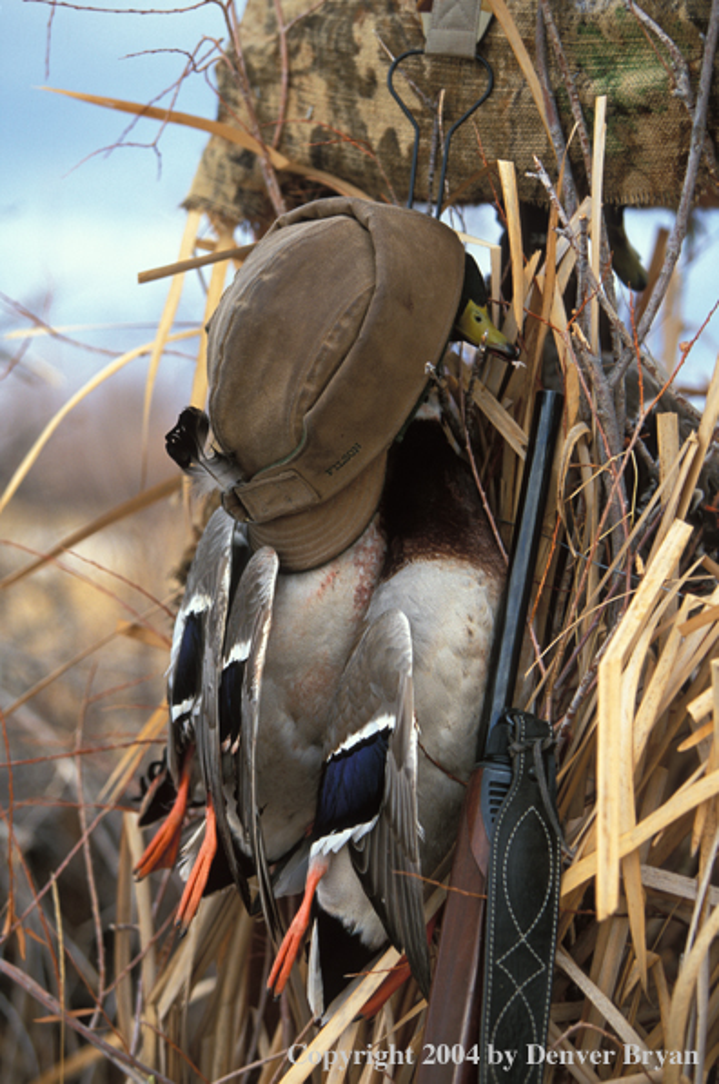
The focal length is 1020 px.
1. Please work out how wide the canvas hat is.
I'd put it at 6.1 inches.
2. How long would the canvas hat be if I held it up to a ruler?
Somewhere around 10.2 inches.
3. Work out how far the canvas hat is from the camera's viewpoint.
That's 27.9 inches.
